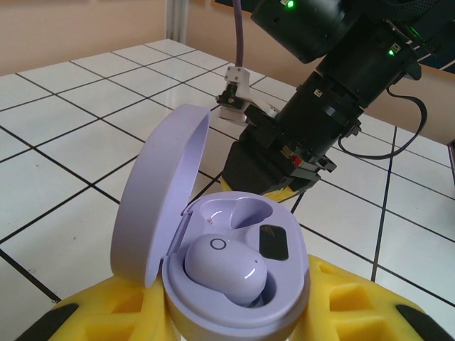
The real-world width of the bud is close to 14mm.
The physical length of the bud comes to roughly 21mm.
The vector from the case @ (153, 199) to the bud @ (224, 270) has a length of 25mm.
